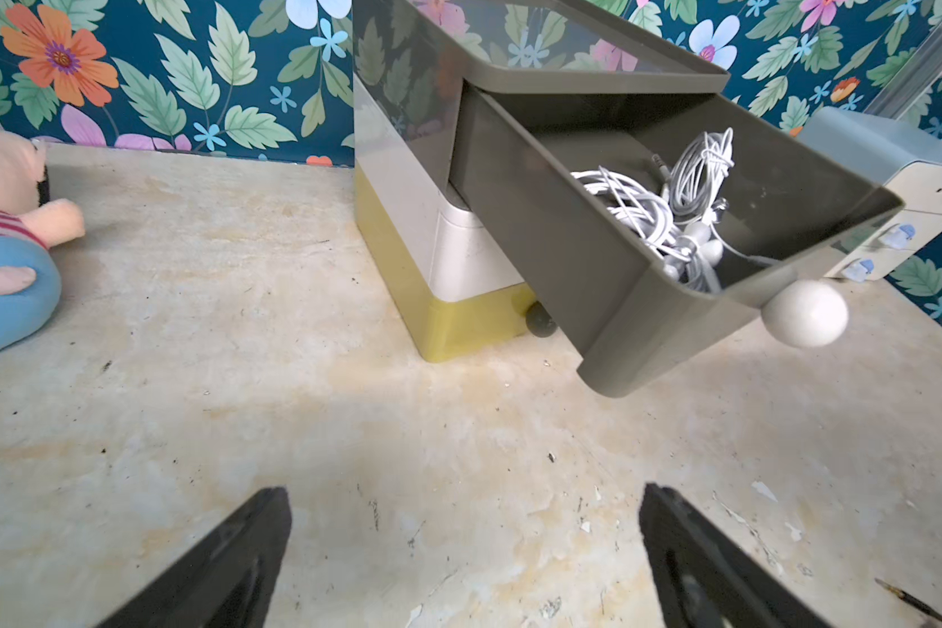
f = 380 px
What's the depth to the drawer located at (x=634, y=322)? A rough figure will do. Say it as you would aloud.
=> Thirteen centimetres
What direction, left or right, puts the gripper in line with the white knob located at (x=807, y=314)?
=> Right
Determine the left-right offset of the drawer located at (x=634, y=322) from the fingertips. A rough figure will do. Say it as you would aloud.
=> Right six centimetres
